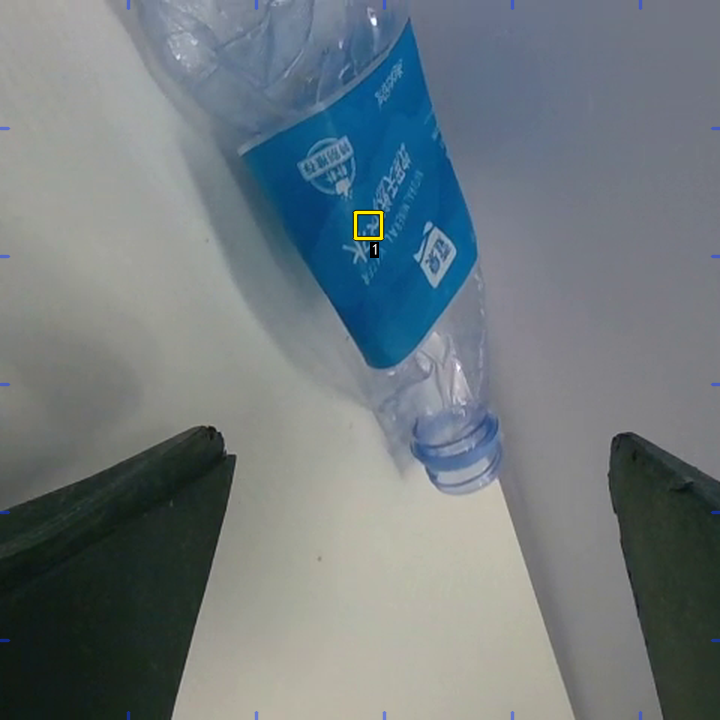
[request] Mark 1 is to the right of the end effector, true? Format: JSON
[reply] {"estimate": false}
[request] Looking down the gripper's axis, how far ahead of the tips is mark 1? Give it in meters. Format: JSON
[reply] {"estimate_m": 0.038}
